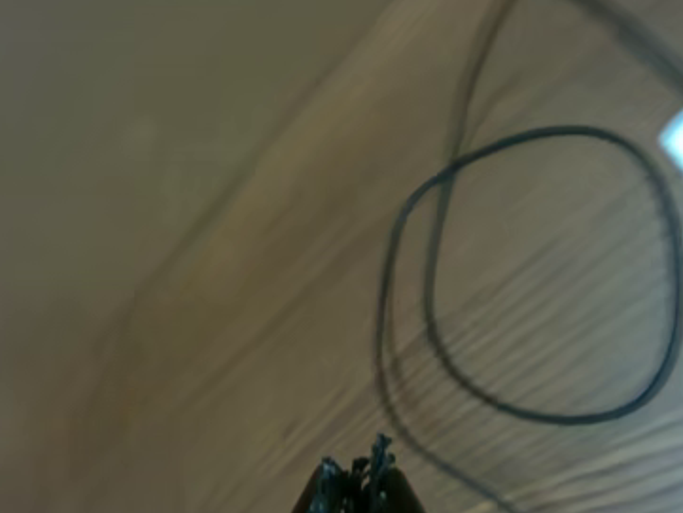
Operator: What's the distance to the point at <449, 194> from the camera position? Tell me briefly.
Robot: 16.9 in or so.
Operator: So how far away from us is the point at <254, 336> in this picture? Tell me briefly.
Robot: Depth: 22.4 in.
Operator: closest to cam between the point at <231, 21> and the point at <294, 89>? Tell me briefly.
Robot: Looks like the point at <231, 21>.
